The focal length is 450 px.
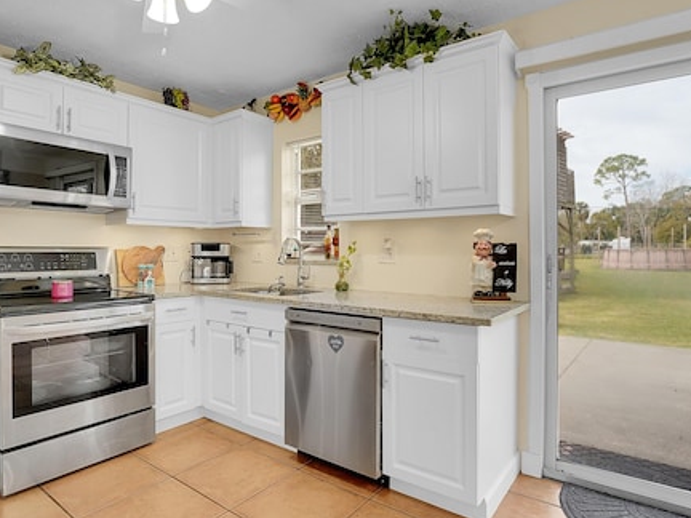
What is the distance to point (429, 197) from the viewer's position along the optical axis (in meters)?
2.53

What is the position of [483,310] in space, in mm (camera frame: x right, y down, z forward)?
(661, 246, 2175)

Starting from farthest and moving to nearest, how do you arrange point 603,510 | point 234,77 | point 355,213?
point 234,77 → point 355,213 → point 603,510

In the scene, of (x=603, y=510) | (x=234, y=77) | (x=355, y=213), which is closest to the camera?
(x=603, y=510)

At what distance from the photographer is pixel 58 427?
2456 mm

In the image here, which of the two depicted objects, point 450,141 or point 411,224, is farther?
point 411,224

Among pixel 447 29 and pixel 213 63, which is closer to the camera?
pixel 447 29

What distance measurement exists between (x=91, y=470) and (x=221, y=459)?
700 mm

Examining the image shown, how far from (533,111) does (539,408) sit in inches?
64.3

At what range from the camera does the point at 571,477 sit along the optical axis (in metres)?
2.43

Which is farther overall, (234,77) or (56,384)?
(234,77)

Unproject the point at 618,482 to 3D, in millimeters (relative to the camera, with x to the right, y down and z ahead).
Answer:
(1372, 1119, 2314)

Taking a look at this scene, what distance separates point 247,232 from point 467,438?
8.43 feet

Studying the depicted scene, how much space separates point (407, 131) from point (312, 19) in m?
0.83

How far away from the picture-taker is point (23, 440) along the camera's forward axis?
233 centimetres

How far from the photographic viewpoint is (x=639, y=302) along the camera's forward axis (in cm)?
234

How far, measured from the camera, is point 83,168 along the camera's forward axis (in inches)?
115

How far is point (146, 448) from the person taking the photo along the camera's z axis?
2833 mm

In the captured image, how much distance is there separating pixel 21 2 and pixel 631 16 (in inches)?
123

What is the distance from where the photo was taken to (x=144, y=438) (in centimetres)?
284

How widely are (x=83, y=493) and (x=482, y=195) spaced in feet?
8.33

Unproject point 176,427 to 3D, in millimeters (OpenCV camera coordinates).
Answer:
(-1153, 1149, 3122)

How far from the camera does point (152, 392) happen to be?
2894 millimetres
